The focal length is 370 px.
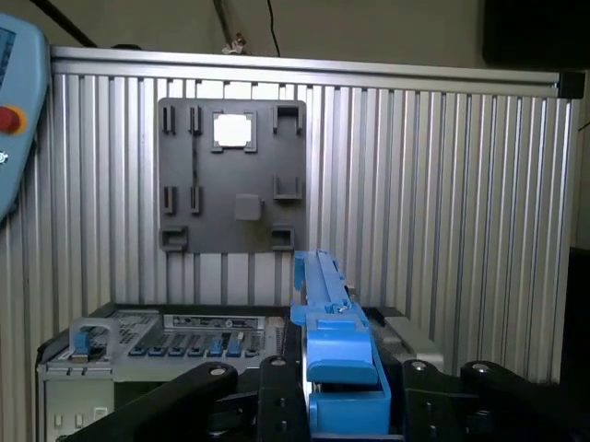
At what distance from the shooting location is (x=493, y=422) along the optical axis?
0.106 m

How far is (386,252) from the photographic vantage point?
1.794ft

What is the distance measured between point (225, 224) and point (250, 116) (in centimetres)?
15.4

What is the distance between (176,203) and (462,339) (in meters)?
0.476

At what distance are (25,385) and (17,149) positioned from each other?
32.6 centimetres

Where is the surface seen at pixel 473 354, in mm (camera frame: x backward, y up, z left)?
(-568, -201, -280)

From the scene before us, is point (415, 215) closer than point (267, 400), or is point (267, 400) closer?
point (267, 400)

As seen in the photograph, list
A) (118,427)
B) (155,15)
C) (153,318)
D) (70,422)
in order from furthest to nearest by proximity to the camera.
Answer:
1. (155,15)
2. (153,318)
3. (70,422)
4. (118,427)

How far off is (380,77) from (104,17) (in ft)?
3.881

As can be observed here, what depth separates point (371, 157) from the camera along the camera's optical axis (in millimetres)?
547

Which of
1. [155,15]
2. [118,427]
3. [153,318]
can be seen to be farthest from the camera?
[155,15]

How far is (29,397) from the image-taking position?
509mm

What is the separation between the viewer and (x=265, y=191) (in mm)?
516

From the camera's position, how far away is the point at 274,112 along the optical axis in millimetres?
500

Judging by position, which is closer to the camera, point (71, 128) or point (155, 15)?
point (71, 128)

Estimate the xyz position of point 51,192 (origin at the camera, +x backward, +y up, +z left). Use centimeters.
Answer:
(-49.9, 4.6, 33.6)

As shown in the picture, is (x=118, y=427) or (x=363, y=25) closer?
(x=118, y=427)

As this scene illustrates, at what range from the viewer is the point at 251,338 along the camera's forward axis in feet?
1.476

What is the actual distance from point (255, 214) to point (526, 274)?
45.1 centimetres

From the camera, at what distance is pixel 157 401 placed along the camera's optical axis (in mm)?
94

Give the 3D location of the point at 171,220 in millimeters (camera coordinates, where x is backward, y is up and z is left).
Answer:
(-505, 8, 170)

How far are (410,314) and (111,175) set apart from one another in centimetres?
48.1

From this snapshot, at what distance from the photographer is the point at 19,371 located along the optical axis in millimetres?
504
